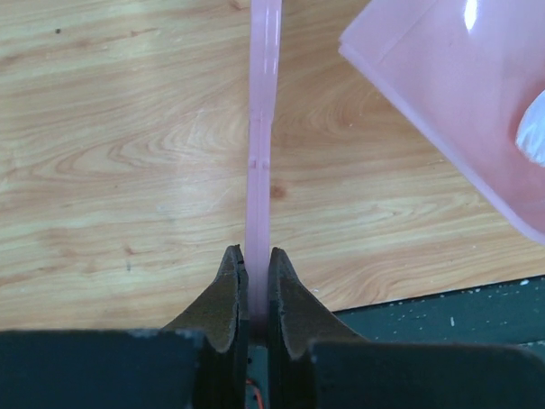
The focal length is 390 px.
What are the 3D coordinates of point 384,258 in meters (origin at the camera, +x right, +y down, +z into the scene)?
(0.095, 0.046, 0.335)

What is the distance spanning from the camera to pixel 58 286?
1.067ft

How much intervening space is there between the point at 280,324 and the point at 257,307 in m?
0.015

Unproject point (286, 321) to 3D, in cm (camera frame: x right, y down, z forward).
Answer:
(0.3, 2.4, 7.9)

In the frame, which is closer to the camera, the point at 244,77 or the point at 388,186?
the point at 244,77

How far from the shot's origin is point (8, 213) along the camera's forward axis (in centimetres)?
30.7

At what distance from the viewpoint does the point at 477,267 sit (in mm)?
343

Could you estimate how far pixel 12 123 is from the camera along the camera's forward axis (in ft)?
0.952

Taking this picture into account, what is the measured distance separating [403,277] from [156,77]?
261 millimetres

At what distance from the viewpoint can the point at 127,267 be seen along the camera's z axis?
0.324 m

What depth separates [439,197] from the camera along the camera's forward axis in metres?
0.324

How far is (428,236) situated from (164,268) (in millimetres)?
225

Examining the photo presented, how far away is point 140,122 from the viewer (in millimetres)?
296

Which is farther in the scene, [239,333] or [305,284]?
[305,284]

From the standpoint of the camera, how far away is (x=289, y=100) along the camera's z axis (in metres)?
0.298

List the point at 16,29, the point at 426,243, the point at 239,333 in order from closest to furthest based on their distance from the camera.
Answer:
1. the point at 239,333
2. the point at 16,29
3. the point at 426,243

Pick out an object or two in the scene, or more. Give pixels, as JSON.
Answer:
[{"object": "thin pink scraper", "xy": [264, 97]}]

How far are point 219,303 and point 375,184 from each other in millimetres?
251
